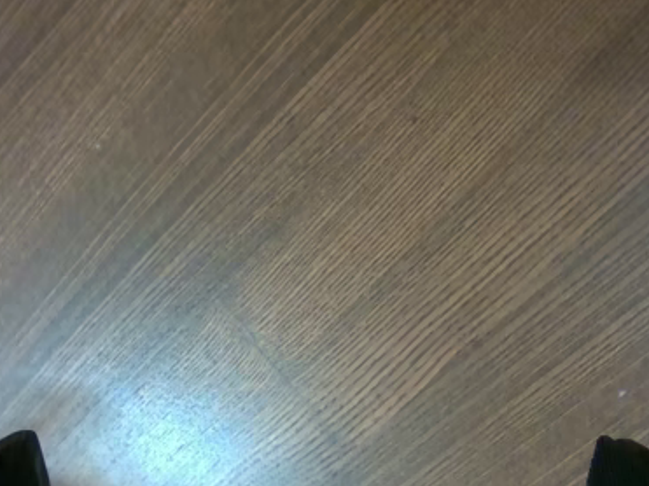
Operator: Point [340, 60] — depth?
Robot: ~26.9 centimetres
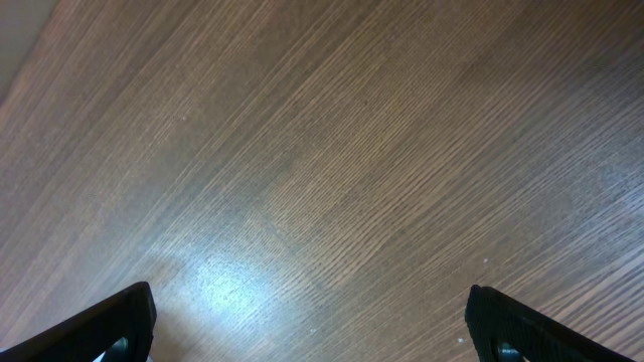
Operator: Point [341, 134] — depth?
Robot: ~26.8 centimetres
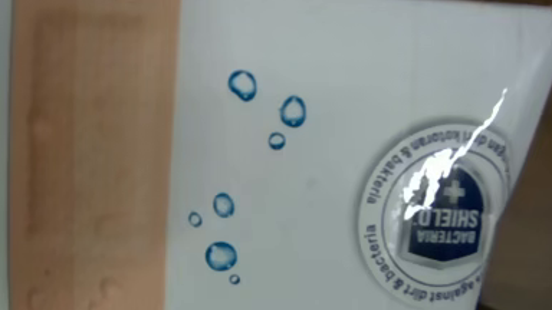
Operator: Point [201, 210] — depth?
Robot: ~6.0 centimetres
